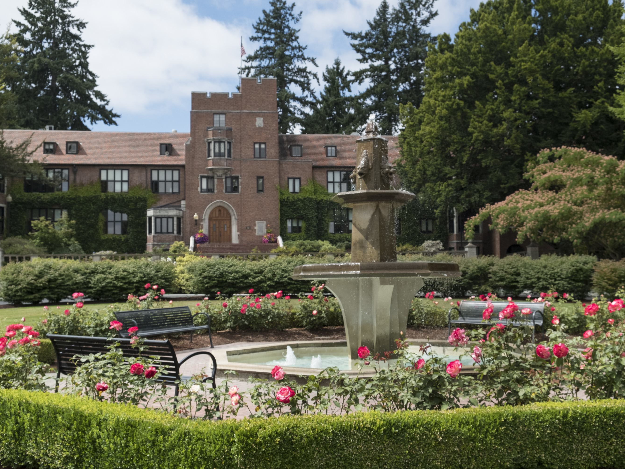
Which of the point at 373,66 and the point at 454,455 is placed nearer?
the point at 454,455

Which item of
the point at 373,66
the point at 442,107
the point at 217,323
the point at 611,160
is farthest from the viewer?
the point at 373,66

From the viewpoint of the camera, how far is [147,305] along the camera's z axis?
40.9 ft

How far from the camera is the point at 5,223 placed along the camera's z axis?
41.5 metres

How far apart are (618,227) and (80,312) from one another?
2149cm

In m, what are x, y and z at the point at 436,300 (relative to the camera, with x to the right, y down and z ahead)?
(3.30, 1.76, 14.51)

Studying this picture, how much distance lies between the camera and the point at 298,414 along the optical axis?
4.62 m

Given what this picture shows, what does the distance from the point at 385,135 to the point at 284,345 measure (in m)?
40.4

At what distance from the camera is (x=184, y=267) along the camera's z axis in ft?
77.7

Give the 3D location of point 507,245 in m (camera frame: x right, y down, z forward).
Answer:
(13.94, 0.81, 38.98)

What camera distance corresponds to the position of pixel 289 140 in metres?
45.2

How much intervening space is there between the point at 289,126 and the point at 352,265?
155 feet

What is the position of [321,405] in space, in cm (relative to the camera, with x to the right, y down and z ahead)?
(8, 148, 474)

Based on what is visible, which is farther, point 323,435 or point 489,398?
point 489,398

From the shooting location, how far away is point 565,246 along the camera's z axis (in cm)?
2976

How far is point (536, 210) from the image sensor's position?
24.0m

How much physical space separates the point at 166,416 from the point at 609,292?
1940 centimetres

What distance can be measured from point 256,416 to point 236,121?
39.4 metres

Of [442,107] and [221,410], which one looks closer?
[221,410]

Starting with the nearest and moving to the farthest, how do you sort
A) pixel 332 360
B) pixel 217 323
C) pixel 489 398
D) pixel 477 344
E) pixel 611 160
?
pixel 489 398 < pixel 477 344 < pixel 332 360 < pixel 217 323 < pixel 611 160

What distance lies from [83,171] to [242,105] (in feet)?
44.0

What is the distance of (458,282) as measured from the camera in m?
22.1

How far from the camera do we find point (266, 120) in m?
42.7
